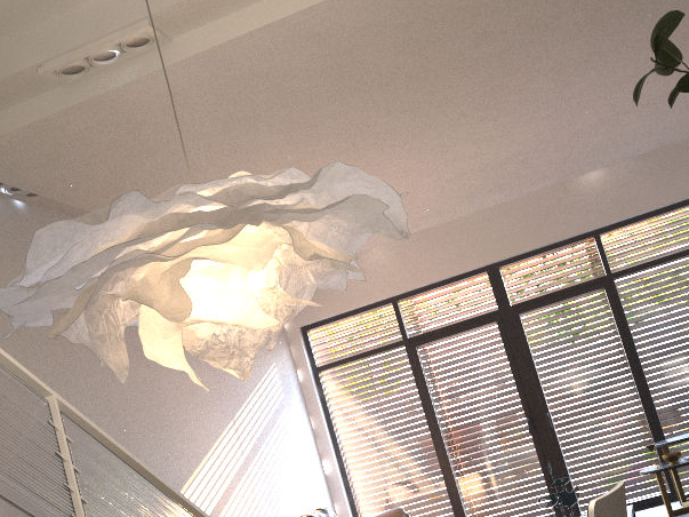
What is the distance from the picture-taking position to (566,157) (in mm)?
9507

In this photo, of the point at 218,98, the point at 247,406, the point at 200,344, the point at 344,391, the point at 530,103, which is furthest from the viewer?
the point at 344,391

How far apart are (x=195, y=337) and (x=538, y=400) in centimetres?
839

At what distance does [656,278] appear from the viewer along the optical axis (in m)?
10.5

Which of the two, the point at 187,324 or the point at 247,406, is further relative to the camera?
the point at 247,406

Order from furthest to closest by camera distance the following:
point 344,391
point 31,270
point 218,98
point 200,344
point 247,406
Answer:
point 344,391
point 247,406
point 218,98
point 200,344
point 31,270

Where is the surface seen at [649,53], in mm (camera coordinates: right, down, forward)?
(2165, -1448, 7303)

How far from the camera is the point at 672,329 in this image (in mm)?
10430

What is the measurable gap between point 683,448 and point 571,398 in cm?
123

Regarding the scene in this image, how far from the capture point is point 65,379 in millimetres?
6709

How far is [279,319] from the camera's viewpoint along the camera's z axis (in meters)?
2.78

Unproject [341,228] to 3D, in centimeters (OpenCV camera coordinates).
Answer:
(-1, -8, 274)

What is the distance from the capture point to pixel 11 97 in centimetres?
546

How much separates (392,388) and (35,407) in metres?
6.93

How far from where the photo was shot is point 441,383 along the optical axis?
11.0 m

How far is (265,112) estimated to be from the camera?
249 inches

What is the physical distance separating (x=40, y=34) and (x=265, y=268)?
10.00 feet

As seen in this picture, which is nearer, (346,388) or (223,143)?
(223,143)

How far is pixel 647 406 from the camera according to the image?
10.3 metres

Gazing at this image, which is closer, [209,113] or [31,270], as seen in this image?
[31,270]

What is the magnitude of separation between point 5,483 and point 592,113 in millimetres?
5822

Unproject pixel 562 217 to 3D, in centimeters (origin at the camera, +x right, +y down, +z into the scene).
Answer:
(230, -42, 1072)

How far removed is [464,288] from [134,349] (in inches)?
175
